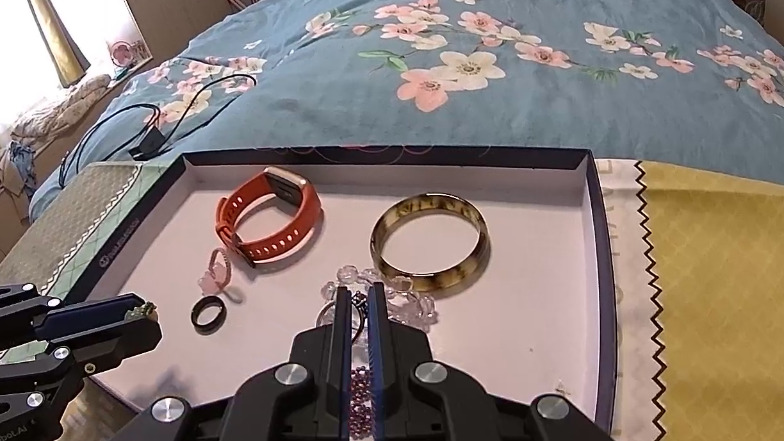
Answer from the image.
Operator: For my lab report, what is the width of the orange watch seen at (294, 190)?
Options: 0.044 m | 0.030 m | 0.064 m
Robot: 0.064 m
